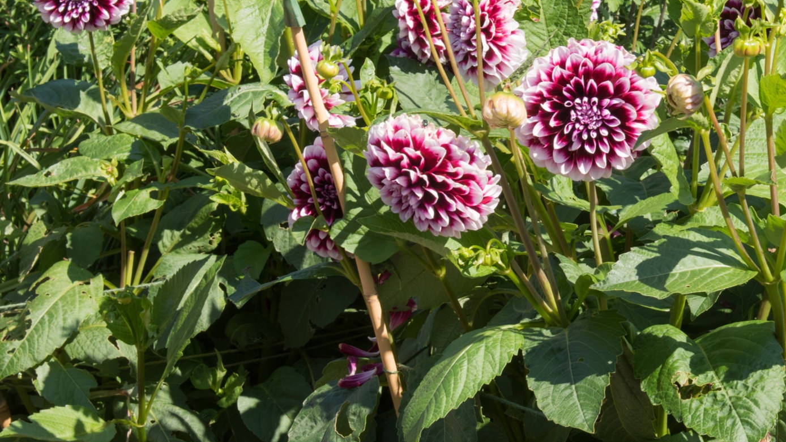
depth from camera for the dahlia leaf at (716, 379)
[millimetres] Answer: 980mm
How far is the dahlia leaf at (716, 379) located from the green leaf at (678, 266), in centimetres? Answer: 9cm
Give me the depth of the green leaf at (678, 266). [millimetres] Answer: 970mm
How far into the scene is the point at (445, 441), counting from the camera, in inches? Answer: 44in
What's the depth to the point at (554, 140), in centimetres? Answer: 95cm
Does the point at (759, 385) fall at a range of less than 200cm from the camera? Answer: Yes
